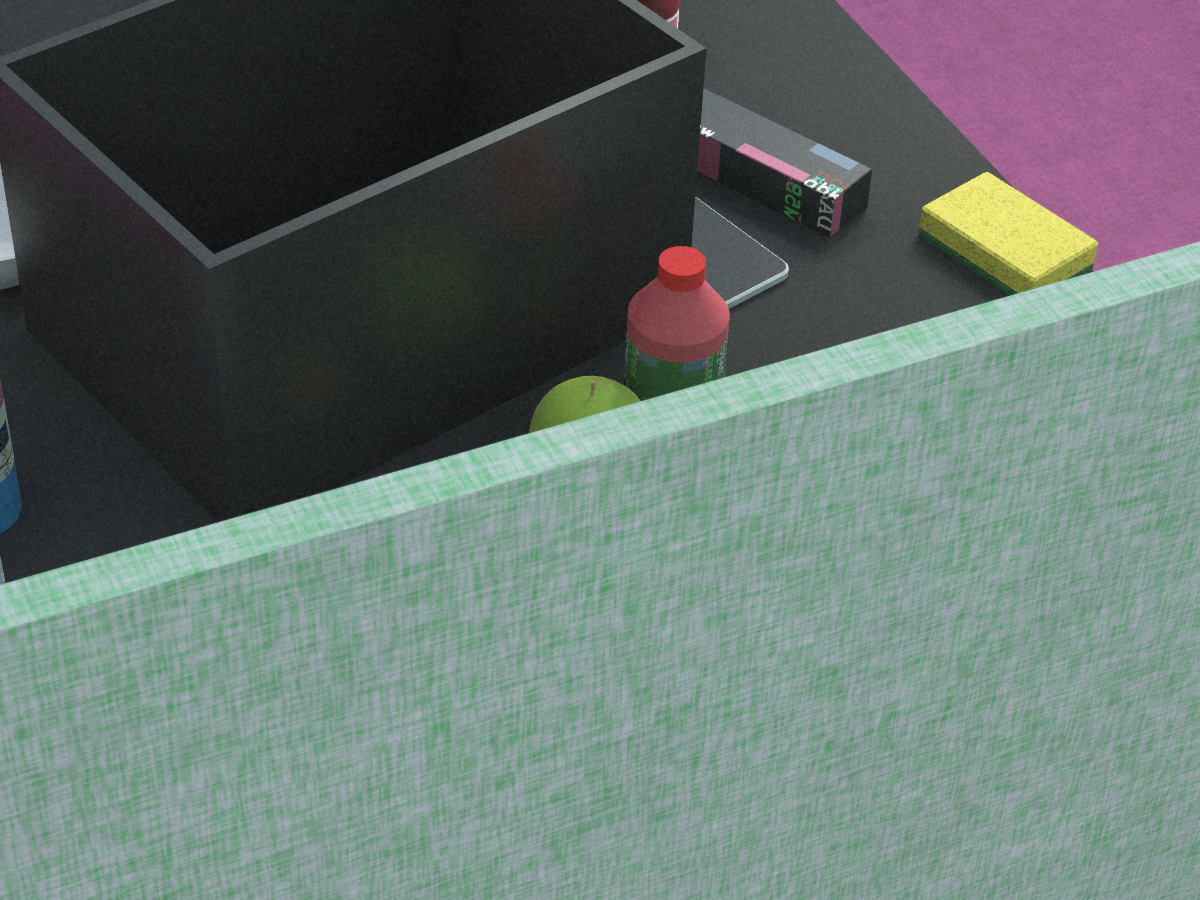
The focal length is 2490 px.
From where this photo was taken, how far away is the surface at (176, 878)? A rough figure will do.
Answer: 0.9 m
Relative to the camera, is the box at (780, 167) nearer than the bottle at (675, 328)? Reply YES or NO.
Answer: NO
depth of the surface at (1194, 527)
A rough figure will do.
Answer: 1.1 m
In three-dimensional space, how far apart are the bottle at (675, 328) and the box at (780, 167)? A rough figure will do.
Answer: 0.3 m
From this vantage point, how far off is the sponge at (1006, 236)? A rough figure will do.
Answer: 1.8 m
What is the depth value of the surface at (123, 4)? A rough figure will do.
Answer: 2.0 m
